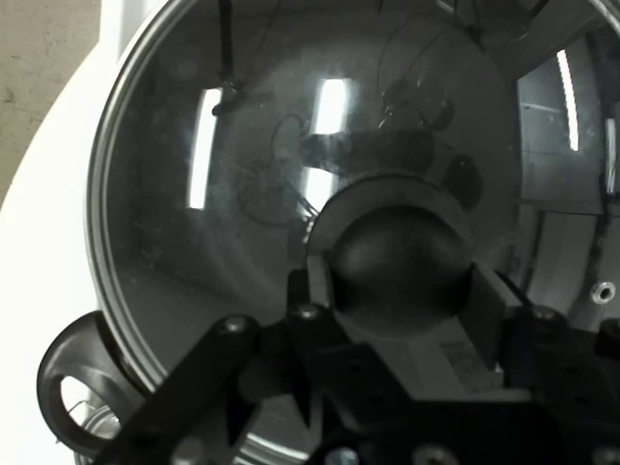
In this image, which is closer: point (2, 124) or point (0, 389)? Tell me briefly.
Closer: point (0, 389)

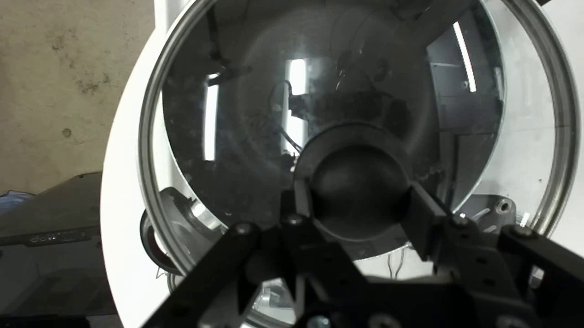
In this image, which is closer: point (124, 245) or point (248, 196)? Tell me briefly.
Closer: point (248, 196)

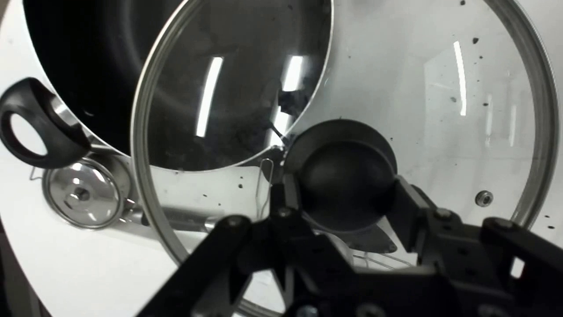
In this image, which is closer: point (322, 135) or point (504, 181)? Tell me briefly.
Closer: point (322, 135)

